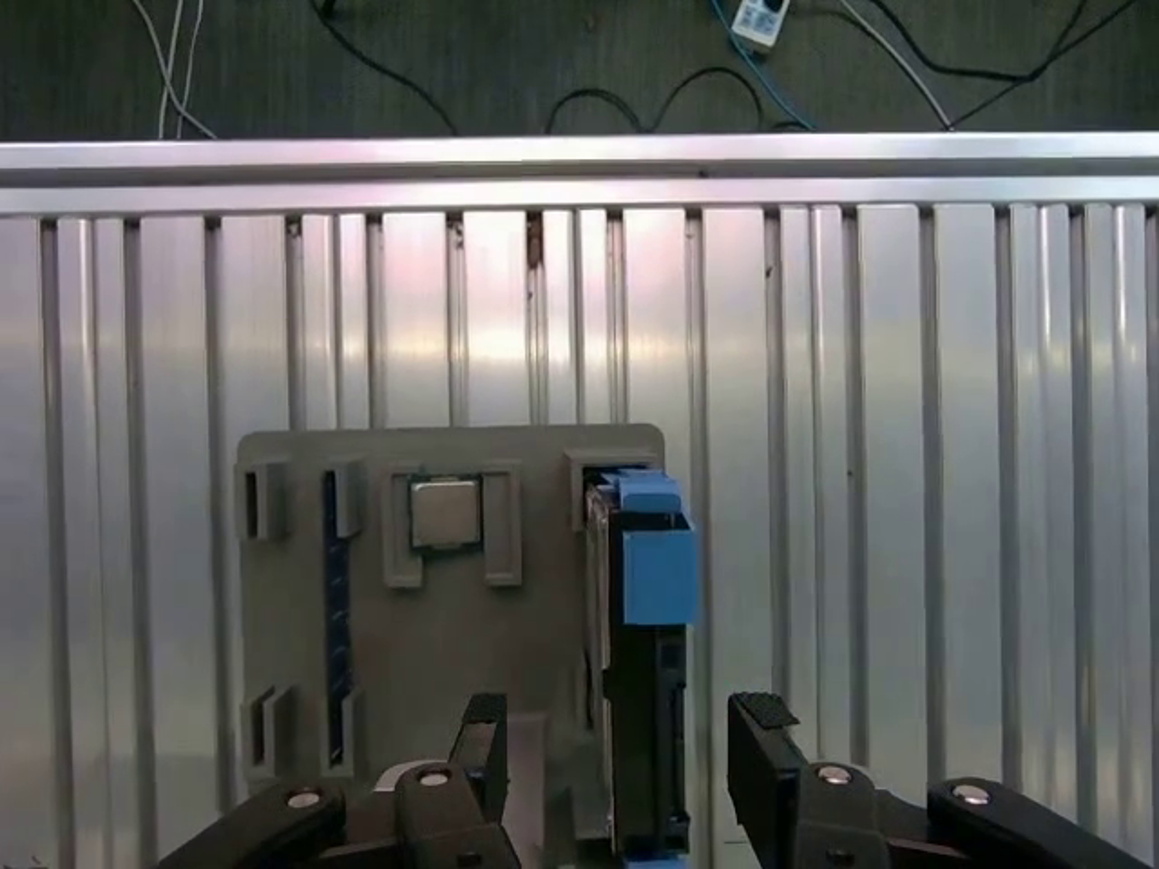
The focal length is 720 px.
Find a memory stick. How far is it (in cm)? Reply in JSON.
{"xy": [330, 618], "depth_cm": 32.9}
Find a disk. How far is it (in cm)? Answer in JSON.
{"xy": [647, 708], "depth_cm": 20.4}
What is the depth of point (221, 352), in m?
0.357
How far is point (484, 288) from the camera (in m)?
0.359
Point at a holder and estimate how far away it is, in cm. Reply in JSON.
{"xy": [437, 672], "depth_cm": 35.0}
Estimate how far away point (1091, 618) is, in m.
0.370
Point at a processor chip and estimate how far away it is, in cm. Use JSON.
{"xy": [444, 513], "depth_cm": 34.0}
